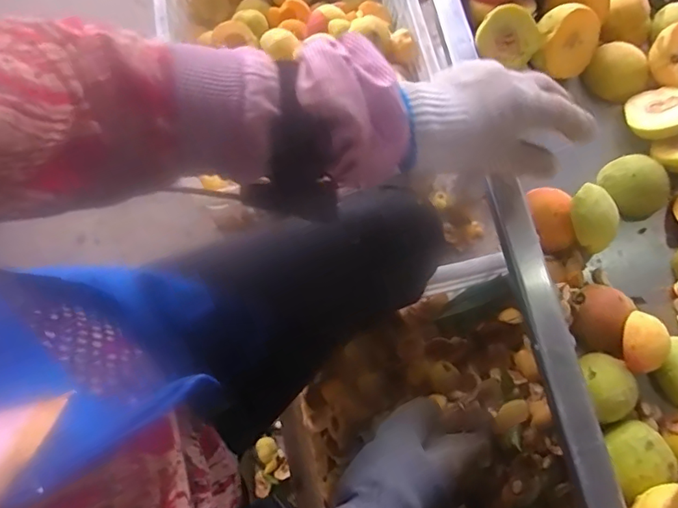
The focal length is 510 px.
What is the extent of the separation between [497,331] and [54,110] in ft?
1.630

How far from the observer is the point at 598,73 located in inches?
19.40

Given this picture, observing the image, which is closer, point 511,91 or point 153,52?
point 153,52

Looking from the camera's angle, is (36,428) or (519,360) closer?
(36,428)

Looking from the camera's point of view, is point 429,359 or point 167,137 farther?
point 429,359

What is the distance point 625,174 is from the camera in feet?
1.443

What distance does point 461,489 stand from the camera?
544 mm

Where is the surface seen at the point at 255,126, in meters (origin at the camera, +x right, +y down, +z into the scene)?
(-0.050, -0.077, 0.311)

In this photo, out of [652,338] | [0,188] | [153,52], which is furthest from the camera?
[652,338]

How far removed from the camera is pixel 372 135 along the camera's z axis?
0.304m

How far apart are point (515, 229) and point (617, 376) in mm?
138

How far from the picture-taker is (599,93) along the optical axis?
49.9cm

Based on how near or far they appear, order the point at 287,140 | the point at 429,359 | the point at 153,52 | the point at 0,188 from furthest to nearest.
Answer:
the point at 429,359, the point at 287,140, the point at 153,52, the point at 0,188

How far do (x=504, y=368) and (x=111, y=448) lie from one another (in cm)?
47.1

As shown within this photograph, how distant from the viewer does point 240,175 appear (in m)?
0.340

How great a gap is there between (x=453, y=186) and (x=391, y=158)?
586 mm

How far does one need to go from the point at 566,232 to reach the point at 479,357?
210 millimetres

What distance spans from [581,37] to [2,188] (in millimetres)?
487

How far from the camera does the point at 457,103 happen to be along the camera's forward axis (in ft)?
1.093

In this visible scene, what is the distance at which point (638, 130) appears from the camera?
45.7 cm

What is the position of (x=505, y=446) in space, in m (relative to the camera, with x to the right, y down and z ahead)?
(0.180, 0.208, 0.541)

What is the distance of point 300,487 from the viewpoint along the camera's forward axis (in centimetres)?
48.4

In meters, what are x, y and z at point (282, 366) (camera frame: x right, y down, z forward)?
(-0.044, 0.089, 0.409)
